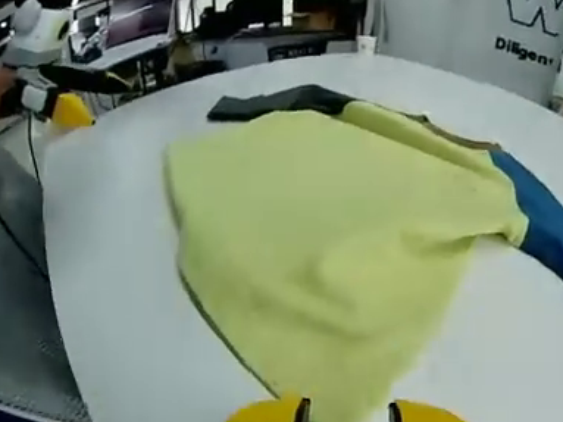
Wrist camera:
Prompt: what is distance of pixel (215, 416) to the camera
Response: 13.3 centimetres

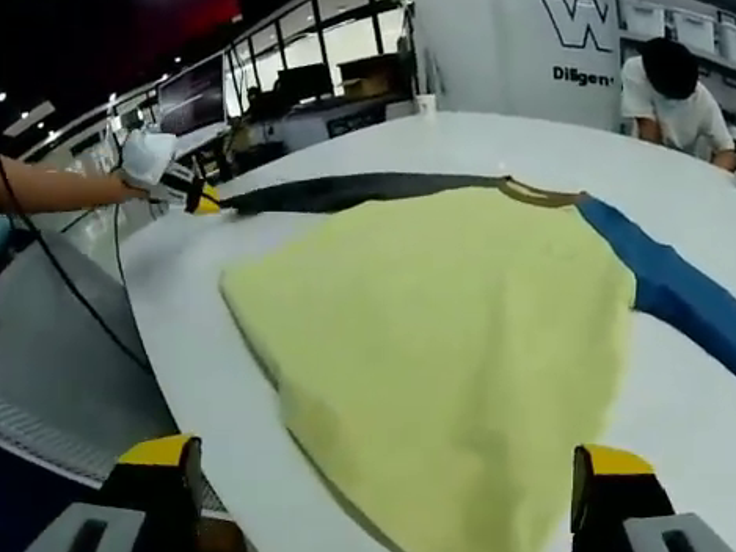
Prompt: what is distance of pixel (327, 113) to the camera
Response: 226.5 centimetres

